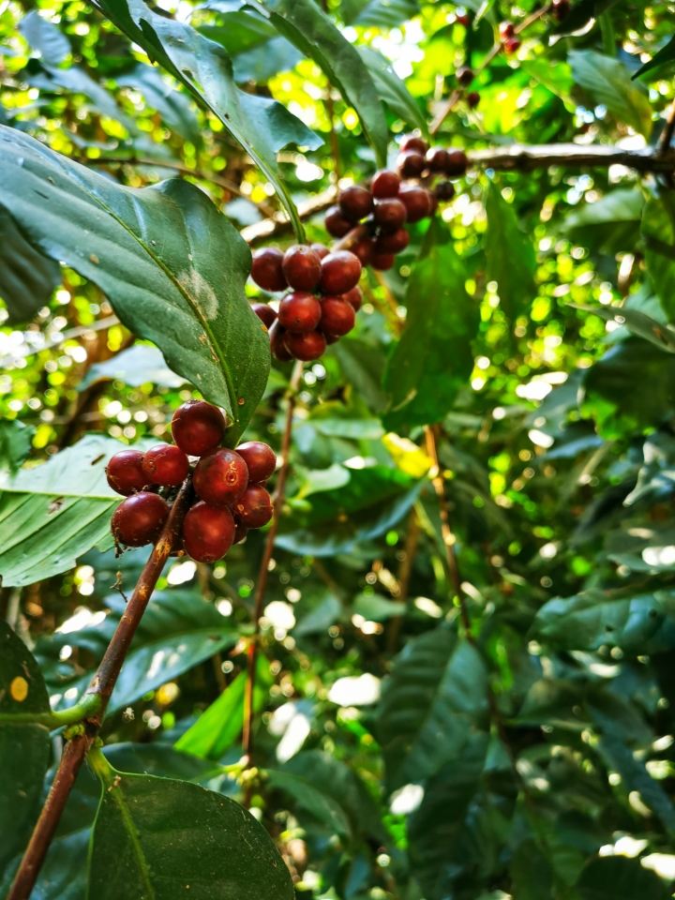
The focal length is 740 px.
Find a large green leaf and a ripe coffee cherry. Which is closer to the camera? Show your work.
Large green leaf: pixel (431, 337), depth ~ 32.8 cm
Ripe coffee cherry: pixel (208, 532), depth ~ 17.7 cm
Compare the depths: 17.7 < 32.8
Closer: ripe coffee cherry
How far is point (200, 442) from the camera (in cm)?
18.1
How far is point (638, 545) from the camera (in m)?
0.35
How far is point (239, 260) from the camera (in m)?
0.19
